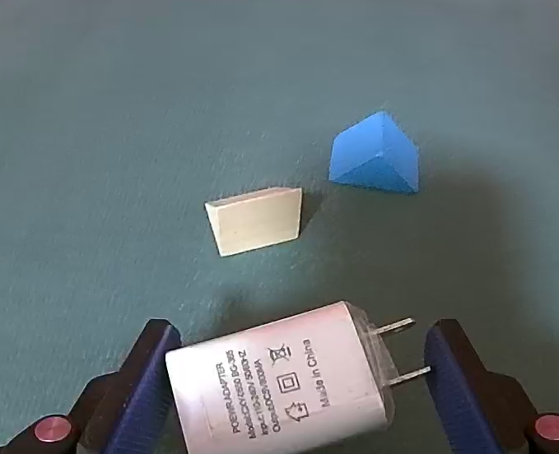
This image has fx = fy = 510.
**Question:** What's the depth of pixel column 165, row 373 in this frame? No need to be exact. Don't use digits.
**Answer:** Eleven centimetres

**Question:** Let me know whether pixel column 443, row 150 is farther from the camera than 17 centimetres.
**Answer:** Yes

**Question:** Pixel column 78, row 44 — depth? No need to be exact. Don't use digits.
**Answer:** Twenty-nine centimetres

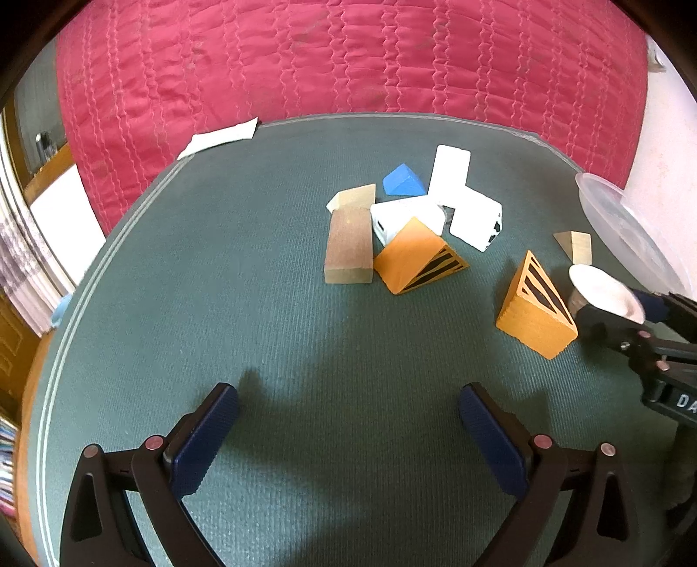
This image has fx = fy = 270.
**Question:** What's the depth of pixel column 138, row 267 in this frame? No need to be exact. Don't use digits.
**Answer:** Eighteen centimetres

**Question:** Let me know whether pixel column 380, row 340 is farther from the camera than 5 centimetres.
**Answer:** Yes

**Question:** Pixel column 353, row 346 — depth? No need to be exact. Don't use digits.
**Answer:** Thirteen centimetres

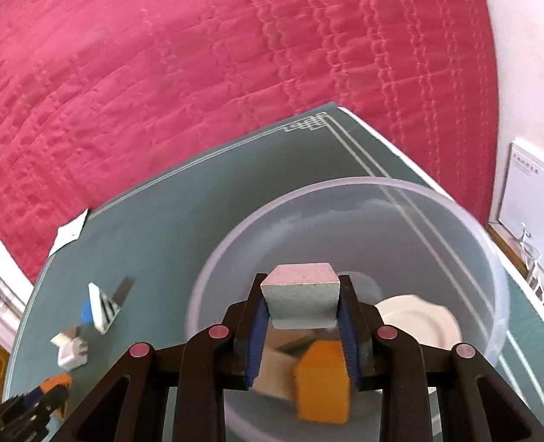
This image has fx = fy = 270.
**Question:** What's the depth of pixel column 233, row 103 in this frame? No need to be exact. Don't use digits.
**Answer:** Forty-eight centimetres

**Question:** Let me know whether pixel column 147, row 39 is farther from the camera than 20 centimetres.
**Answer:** Yes

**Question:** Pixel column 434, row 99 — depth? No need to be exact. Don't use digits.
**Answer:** Forty-eight centimetres

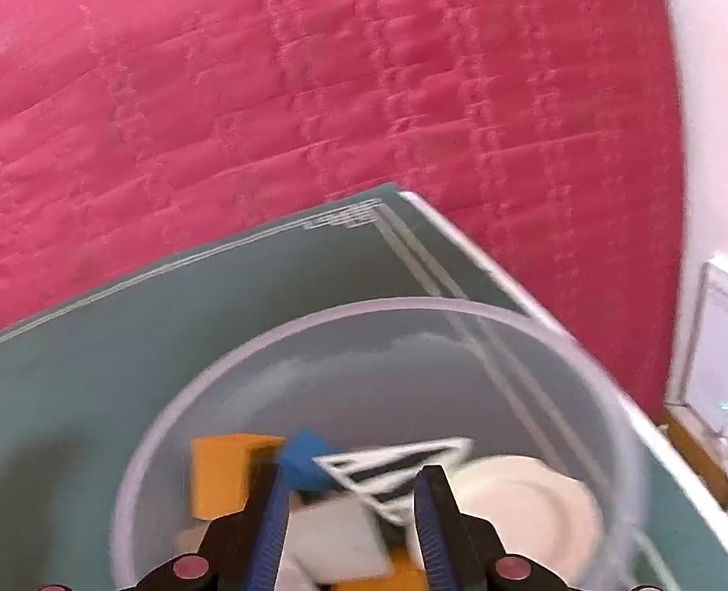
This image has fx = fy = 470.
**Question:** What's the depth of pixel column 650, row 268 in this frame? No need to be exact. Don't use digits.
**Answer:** Seventy centimetres

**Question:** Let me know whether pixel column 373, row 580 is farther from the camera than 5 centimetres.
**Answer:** Yes

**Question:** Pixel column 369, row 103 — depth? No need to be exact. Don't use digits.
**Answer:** Fifty-three centimetres

